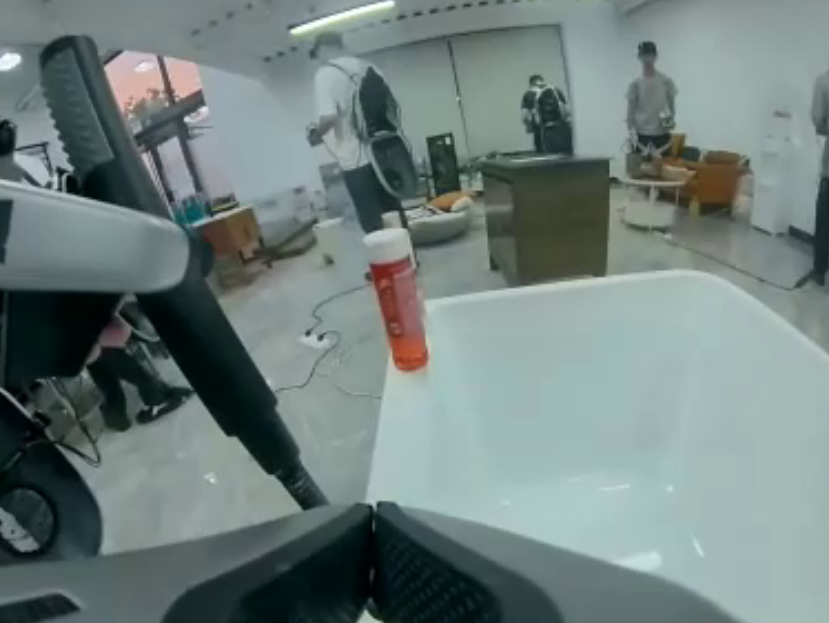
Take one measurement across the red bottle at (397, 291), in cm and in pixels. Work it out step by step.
Real size ≈ 21.5 cm
Endpoints: (385, 229), (414, 368)
Size in pixels = √((414 − 385)² + (368 − 229)²) = 142 px
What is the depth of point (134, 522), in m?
1.033
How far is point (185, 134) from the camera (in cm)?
521.3
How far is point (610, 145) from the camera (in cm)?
412.3
